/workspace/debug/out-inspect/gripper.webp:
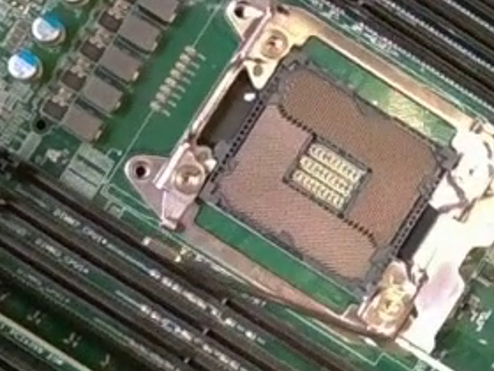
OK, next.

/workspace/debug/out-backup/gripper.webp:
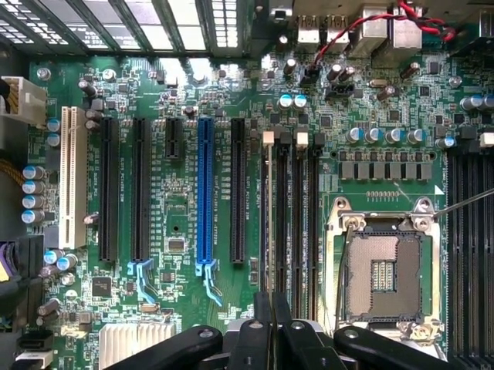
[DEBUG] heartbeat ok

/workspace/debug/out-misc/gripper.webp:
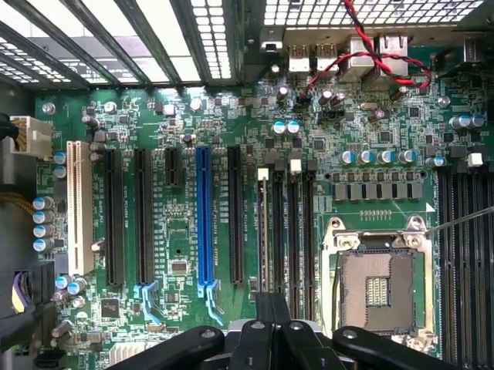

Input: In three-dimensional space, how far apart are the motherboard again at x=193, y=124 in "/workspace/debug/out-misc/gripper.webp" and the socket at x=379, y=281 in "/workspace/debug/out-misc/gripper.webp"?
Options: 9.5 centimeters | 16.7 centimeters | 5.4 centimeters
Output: 16.7 centimeters
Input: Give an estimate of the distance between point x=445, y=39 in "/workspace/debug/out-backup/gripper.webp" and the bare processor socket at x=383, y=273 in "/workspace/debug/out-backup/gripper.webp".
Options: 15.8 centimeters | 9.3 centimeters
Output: 15.8 centimeters
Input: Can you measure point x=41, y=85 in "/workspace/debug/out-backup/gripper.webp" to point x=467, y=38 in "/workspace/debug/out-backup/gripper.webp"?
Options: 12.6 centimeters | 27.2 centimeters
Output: 27.2 centimeters
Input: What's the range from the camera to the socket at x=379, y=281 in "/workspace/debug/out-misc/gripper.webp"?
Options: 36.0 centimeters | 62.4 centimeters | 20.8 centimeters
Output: 20.8 centimeters
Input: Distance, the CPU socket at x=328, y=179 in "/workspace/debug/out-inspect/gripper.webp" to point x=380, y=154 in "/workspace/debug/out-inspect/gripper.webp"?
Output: 1.7 centimeters
